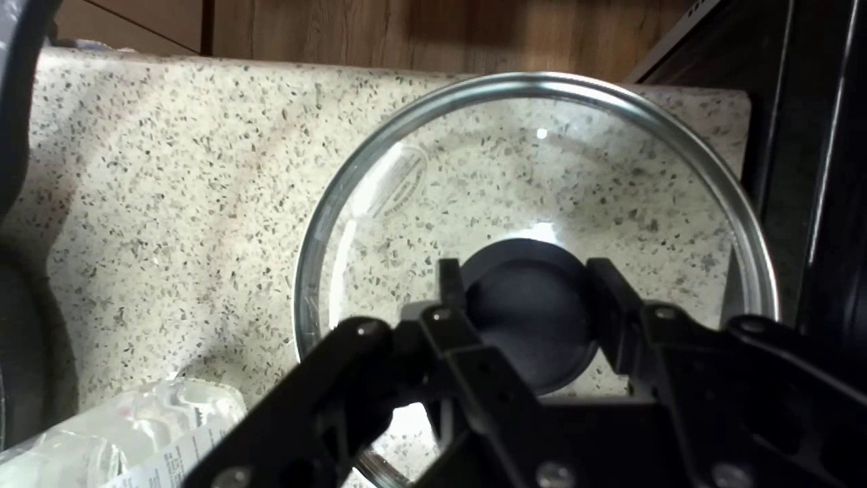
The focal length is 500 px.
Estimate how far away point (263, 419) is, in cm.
8.9
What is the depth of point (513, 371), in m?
0.10
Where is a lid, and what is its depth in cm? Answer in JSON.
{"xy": [531, 168], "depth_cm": 25.5}
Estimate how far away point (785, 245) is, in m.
0.20
